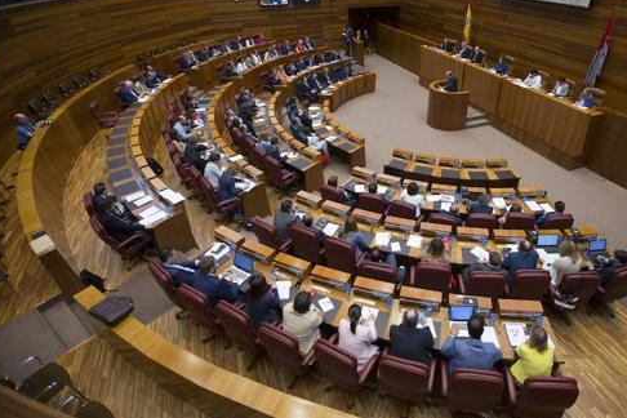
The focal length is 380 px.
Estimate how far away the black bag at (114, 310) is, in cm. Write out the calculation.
Edges: (97, 320), (129, 297)
Real size ≈ 30.9 cm
Size in pixels = √((129 − 97)² + (320 − 297)²) = 39 px
Distance = focal length × real size / size in pixels = 380 × 30.9 / 39 = 301.1 cm
